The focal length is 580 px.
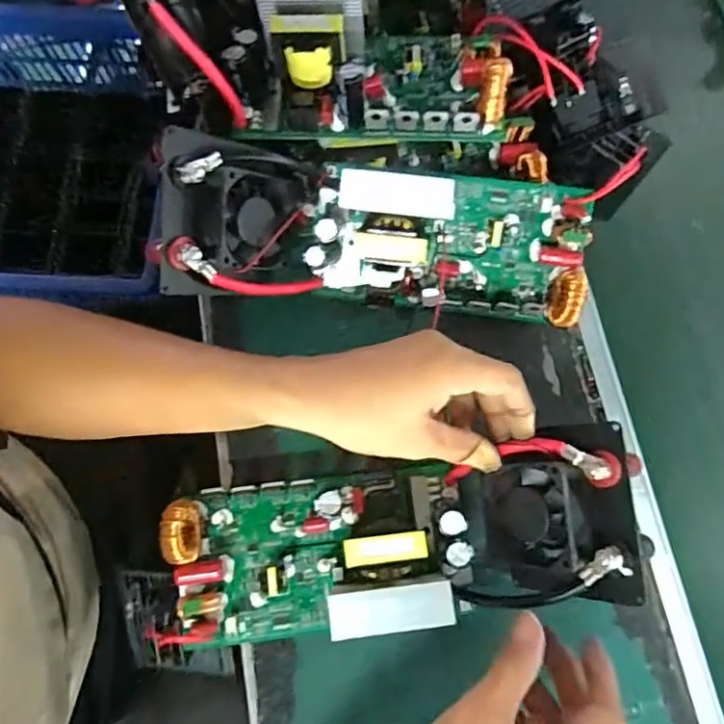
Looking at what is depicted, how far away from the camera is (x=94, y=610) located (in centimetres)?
48.8

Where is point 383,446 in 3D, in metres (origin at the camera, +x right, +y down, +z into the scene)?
(0.012, 0.047, 0.322)

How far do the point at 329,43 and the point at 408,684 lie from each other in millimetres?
411

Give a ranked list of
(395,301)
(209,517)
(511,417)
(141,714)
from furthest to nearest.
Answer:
(141,714), (395,301), (209,517), (511,417)

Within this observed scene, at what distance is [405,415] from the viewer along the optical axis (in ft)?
1.039

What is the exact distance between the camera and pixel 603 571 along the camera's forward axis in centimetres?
31.4

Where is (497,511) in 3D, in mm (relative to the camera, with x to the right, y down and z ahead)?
(83, 91, 354)

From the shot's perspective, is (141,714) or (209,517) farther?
(141,714)

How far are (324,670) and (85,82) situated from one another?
111.6 cm

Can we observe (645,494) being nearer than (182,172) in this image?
No

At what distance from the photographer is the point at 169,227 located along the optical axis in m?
0.365

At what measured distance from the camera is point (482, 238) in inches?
16.08

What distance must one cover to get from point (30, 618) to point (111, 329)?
21.0cm

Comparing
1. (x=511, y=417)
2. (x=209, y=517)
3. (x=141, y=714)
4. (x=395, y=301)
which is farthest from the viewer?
(x=141, y=714)

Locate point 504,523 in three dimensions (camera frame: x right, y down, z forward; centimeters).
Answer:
(8.6, 9.7, 34.8)

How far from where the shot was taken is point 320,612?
37.1cm

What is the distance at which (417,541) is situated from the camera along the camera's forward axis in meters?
0.335

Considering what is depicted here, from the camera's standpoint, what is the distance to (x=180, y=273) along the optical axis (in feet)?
1.190

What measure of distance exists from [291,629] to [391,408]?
0.544ft

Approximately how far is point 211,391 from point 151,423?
0.172ft

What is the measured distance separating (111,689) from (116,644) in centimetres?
3.3

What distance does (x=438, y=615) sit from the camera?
1.060ft
